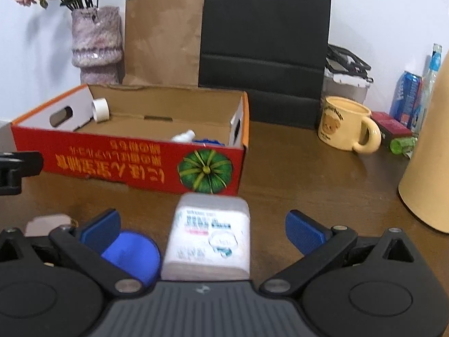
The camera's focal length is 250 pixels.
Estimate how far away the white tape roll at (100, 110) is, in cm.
47.9
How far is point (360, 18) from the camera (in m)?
0.46
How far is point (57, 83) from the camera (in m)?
0.73
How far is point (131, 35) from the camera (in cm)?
56.4
